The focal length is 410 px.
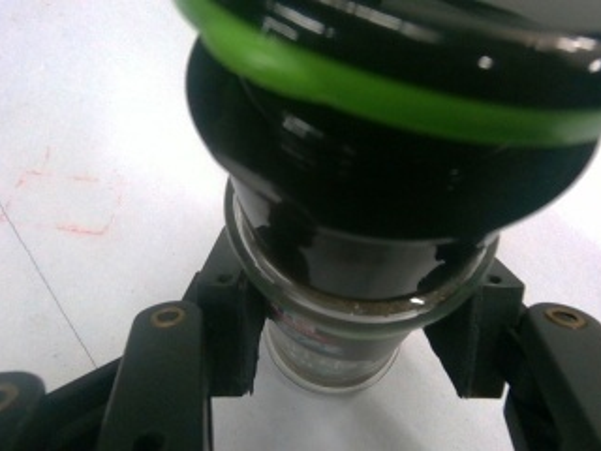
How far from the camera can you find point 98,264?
14.0 centimetres

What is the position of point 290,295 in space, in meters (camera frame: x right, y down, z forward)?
(-0.002, 0.011, 0.066)

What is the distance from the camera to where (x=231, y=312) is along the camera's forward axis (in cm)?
7.3

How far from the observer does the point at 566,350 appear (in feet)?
0.20

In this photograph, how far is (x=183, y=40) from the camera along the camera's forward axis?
199 millimetres

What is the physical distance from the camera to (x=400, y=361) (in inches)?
4.87

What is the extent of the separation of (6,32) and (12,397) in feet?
0.72

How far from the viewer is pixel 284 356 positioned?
0.10 m

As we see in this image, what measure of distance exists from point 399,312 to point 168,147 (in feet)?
0.43

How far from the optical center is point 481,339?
0.247 feet

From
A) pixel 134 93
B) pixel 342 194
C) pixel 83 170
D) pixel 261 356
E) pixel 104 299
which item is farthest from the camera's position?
pixel 134 93

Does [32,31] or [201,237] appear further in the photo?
[32,31]

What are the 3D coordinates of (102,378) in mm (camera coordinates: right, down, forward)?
(-31, 24, 64)

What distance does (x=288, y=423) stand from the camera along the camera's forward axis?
0.12 metres

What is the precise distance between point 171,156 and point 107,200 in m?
0.03

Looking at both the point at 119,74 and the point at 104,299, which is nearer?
the point at 104,299

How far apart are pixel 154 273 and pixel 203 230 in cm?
2.2

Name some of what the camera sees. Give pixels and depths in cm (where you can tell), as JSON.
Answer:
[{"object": "glossy black bottle", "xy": [395, 170], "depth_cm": 4.7}, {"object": "green ring", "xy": [395, 98]}]
